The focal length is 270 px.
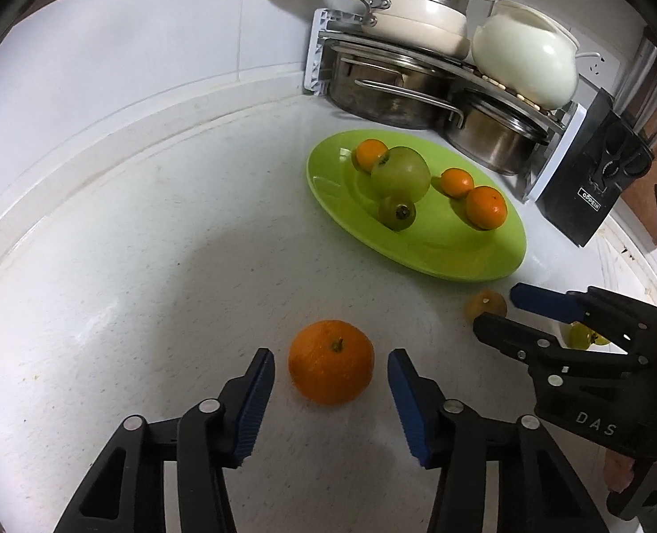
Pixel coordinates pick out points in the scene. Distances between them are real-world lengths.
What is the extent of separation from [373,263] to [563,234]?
0.320 meters

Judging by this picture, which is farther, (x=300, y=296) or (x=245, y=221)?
(x=245, y=221)

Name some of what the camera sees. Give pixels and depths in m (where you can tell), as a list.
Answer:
- yellow fruit [585,335]
- large green apple [401,173]: 0.197 m
- green plate [503,259]: 0.194 m
- white kettle [525,68]
- small brownish fruit [485,304]: 0.155 m
- loose orange [331,361]: 0.109 m

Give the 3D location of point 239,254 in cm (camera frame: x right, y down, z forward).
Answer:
(-6.1, -0.8, 18.0)

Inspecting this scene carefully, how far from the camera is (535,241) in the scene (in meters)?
0.252

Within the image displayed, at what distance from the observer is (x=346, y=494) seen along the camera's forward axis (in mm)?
98

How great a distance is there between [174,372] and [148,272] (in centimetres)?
7.6

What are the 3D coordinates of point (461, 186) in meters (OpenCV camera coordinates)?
(0.129, -0.080, 0.236)

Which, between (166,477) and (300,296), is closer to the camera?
(166,477)

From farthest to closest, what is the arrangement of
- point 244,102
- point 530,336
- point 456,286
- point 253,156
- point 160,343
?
point 244,102 → point 253,156 → point 456,286 → point 160,343 → point 530,336

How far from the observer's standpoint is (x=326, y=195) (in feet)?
0.659

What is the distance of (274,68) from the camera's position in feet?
1.146

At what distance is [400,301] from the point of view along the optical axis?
0.174 metres

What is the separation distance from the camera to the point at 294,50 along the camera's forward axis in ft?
1.141

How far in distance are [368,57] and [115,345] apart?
405mm

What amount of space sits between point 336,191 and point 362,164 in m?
0.055

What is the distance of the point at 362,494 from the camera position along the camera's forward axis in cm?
9.9

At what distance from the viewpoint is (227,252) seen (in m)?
0.180
